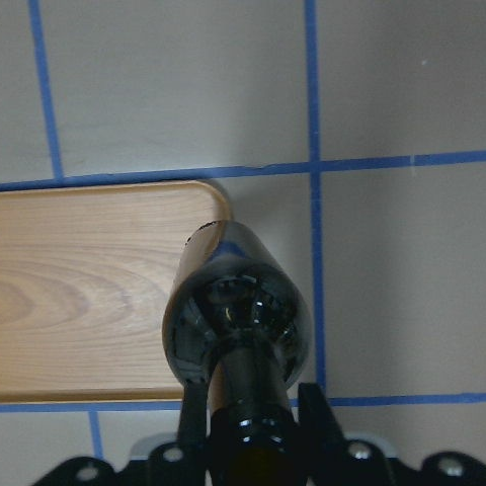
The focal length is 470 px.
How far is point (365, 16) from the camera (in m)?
0.40
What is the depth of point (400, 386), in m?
0.47
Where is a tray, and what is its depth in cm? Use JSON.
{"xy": [52, 280], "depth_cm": 47.2}
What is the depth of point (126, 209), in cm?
45.1
